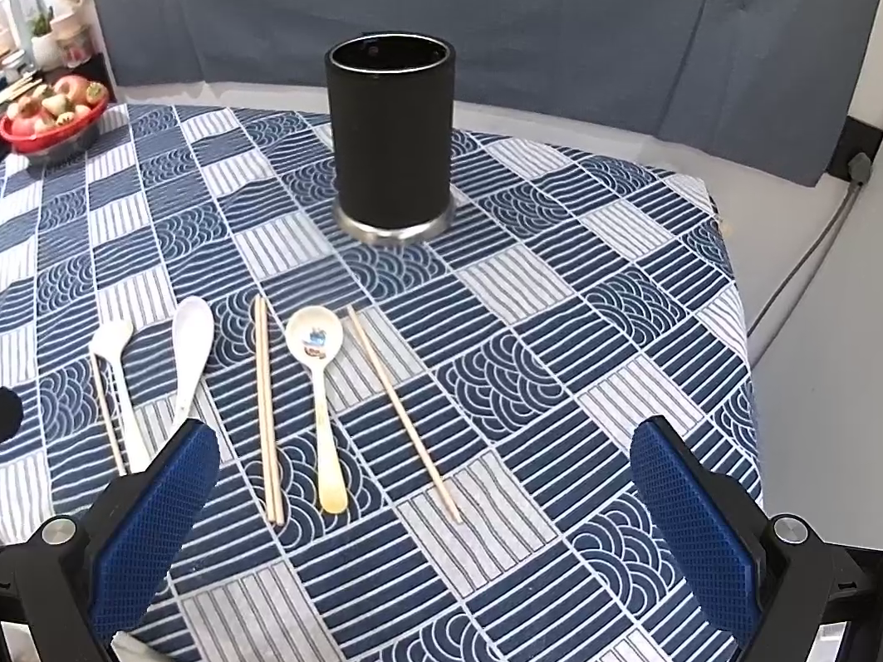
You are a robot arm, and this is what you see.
Q: Could you work out how the longer white spoon @ 189,347 must move to reach the small white spoon @ 118,383, in terms of the camera's left/right, up/down and forward/back? No need to be exact.
A: 59 mm left, 29 mm down, 16 mm back
Q: Moving the black cylindrical holder @ 389,138 horizontally to reach the longer white spoon @ 189,347: right or left?
A: left
Q: Is the black cylindrical holder @ 389,138 thinner than 50 mm in width?
A: no
Q: Toward the black cylindrical holder @ 389,138, does the longer white spoon @ 189,347 need to move up or down in the image?
A: up
